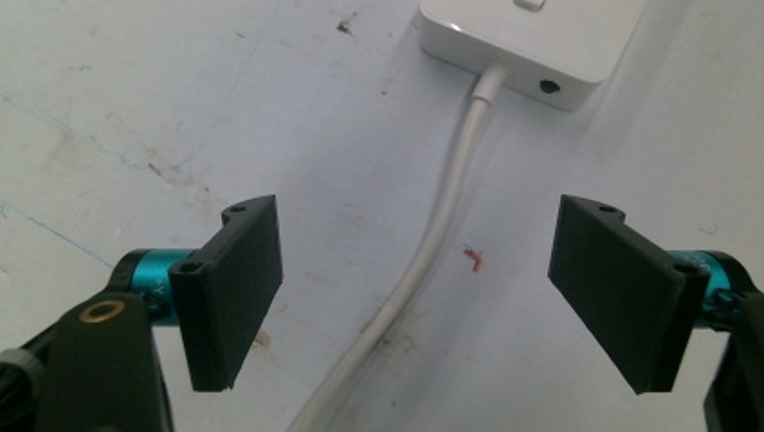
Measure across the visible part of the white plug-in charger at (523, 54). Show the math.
Physical size: about 8.0 cm
Opposite edges: (433, 54), (620, 54)
Size in pixels = 620 - 433 = 187 px
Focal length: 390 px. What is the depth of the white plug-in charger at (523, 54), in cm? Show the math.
Distance from the camera = focal length * physical size / size in pixels = 390 * 8.0 / 187 = 16.7 cm
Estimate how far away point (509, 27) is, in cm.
16.3
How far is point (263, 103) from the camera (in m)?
0.206
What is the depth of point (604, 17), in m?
0.159
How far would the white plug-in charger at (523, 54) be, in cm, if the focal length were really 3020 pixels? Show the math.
Distance from the camera = focal length * physical size / size in pixels = 3020 * 8.0 / 187 = 129.2 cm
